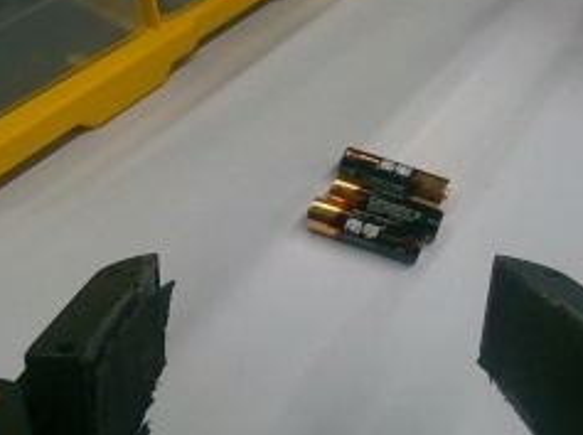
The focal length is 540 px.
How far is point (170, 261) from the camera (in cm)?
22.9
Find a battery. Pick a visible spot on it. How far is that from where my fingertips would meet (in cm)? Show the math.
Where the fingertips would meet: pixel (323, 293), depth ≈ 11.4 cm
Battery: pixel (387, 178), depth ≈ 24.0 cm
Ahead = object depth − fingertip depth = 24.0 − 11.4 = 12.6 cm
Right of the fingertips ≈ 3.9 cm
Down from the fingertips ≈ -4.4 cm
Distance = √(ahead² + right² + down²) = √(12.6² + 3.9² + (-4.4)²) = 13.9 cm
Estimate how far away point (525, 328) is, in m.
0.09
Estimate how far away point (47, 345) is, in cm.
7.0
